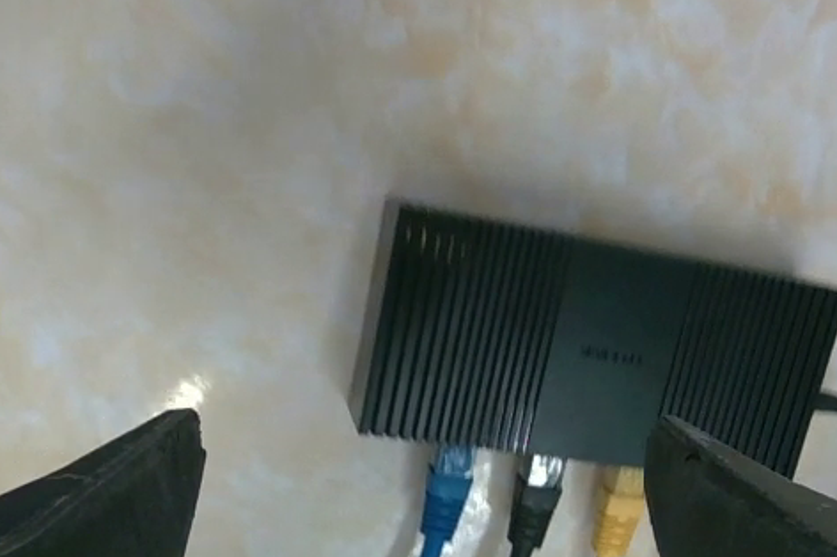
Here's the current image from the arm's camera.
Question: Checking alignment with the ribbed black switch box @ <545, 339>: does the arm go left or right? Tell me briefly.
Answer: It's right for the ribbed black switch box @ <545, 339>.

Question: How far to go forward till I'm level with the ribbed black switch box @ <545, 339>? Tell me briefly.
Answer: Still 5.8 cm.

